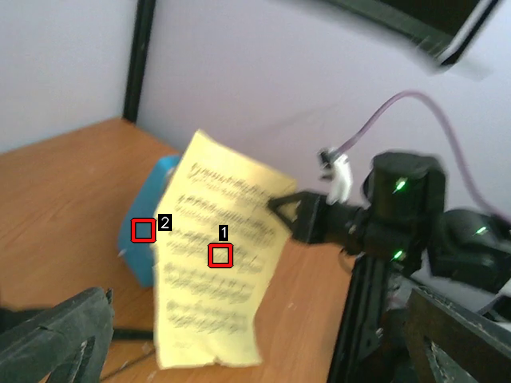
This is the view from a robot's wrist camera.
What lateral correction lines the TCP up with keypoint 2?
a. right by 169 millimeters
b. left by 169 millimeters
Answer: b. left by 169 millimeters
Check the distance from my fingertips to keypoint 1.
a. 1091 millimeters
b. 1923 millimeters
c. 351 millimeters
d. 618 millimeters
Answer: c. 351 millimeters
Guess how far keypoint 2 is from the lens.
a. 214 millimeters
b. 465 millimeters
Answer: b. 465 millimeters
